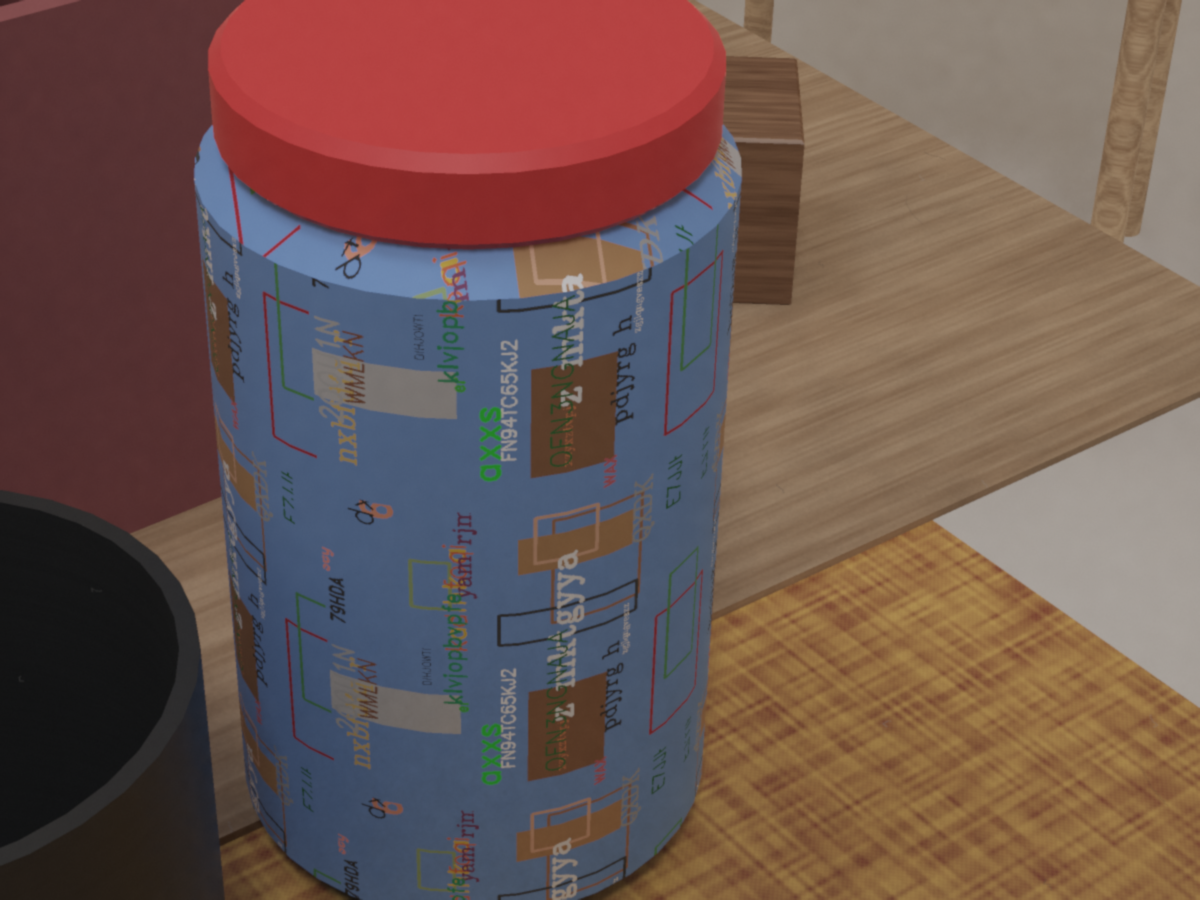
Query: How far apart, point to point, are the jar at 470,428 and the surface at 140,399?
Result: 6.2 inches
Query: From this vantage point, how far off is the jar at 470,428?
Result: 13.2 inches
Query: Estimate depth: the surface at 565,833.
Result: 15.2 inches
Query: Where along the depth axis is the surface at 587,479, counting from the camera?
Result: 13.6 inches
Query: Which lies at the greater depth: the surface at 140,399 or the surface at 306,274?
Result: the surface at 140,399
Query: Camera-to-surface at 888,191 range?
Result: 24.3 inches
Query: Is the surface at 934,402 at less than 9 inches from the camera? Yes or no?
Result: no
